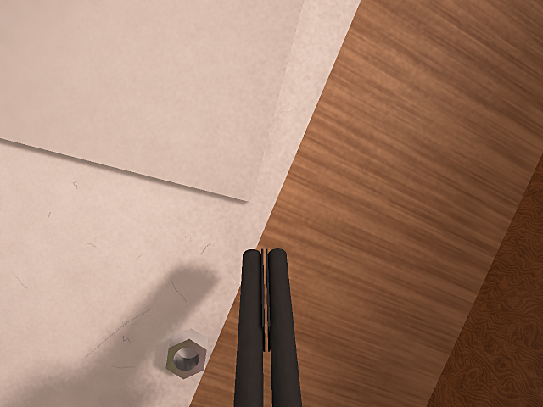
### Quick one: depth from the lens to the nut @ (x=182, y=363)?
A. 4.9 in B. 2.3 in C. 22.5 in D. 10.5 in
A

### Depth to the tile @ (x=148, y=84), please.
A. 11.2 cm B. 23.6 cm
A

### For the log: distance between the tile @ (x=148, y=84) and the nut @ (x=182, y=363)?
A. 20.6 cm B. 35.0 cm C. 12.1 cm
C

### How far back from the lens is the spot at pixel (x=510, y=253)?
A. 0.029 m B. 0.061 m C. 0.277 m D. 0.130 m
C

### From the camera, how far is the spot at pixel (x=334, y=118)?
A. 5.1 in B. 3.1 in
A

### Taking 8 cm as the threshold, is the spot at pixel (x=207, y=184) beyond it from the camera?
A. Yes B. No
A

